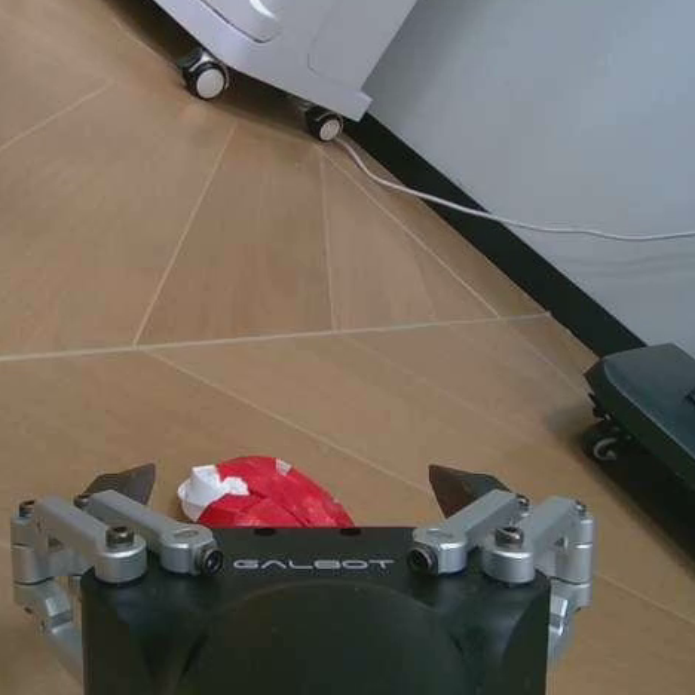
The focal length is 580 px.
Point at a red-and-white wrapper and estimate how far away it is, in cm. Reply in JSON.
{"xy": [253, 495], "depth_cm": 23.8}
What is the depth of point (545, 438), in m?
0.554
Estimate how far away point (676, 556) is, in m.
0.513
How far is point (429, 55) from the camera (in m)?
1.062
